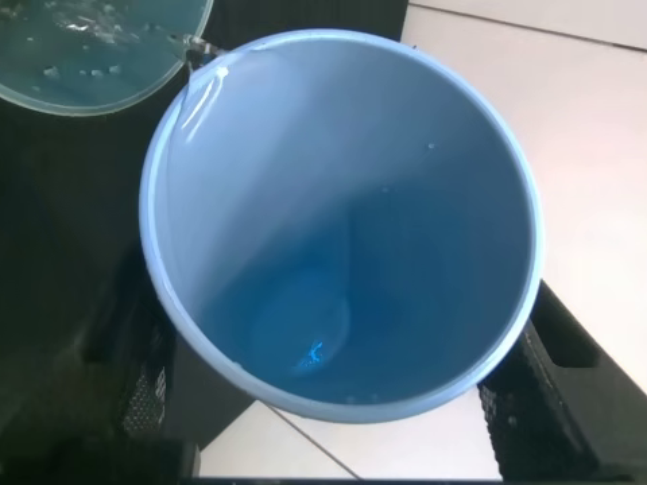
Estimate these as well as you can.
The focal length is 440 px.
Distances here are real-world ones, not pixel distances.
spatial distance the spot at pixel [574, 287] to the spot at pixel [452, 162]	0.438 m
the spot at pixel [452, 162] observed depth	0.101 m
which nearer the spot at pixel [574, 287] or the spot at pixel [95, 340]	The spot at pixel [95, 340]
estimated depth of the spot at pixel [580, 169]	0.418 m
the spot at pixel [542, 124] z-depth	0.417 m
